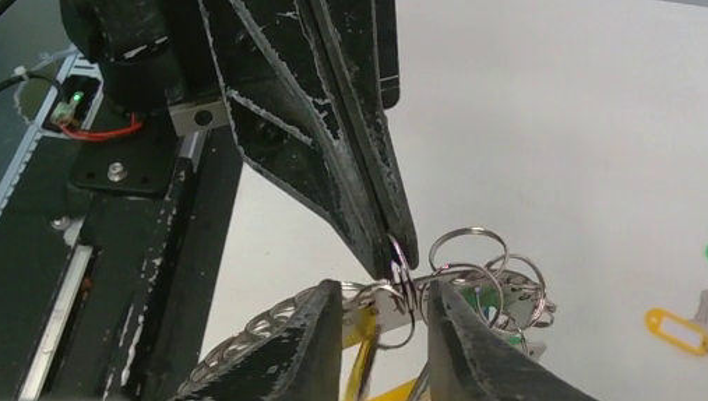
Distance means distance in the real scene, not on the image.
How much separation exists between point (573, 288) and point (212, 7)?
35.3 centimetres

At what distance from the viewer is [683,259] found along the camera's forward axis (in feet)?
1.504

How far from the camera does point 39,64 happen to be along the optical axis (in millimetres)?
528

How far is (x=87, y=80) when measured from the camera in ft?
1.716

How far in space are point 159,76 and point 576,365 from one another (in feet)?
1.196

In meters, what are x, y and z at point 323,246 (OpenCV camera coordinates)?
(-0.022, 0.034, 0.446)

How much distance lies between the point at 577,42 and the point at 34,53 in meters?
0.508

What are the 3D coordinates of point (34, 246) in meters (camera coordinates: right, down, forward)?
(-0.220, 0.032, 0.426)

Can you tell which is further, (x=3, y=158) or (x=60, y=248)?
(x=3, y=158)

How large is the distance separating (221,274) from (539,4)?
445mm

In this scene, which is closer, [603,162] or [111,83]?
[111,83]

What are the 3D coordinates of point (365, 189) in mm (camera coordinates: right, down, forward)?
(3, -3, 152)

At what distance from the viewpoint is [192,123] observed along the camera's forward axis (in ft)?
0.687

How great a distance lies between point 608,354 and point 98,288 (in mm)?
354

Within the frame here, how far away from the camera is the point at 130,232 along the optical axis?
439 millimetres

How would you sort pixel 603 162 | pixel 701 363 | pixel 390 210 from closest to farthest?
pixel 390 210, pixel 701 363, pixel 603 162

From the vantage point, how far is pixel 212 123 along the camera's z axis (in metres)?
0.212

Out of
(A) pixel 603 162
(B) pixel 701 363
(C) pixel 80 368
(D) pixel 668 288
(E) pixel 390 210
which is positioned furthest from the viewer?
(A) pixel 603 162

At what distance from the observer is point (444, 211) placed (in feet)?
1.545

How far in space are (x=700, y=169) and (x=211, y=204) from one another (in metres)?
0.421

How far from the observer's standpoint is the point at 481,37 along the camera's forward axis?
1.962 ft

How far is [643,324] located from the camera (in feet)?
1.387
